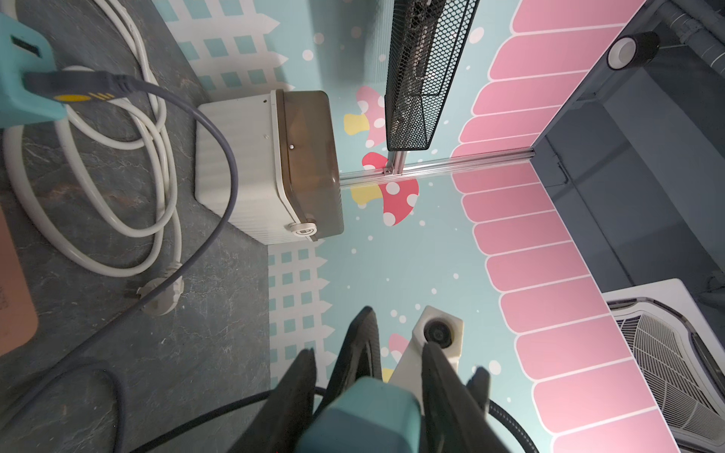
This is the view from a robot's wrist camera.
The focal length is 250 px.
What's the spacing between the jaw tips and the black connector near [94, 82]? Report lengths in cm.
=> 17cm
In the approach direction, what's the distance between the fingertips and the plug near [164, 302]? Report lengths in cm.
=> 13cm
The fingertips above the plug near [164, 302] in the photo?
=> No
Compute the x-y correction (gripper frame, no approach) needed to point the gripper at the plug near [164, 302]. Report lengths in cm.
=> Left 20cm, then down 9cm
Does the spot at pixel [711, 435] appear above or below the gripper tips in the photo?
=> Below
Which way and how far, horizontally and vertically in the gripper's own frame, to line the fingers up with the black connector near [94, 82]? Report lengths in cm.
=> Left 13cm, then up 9cm
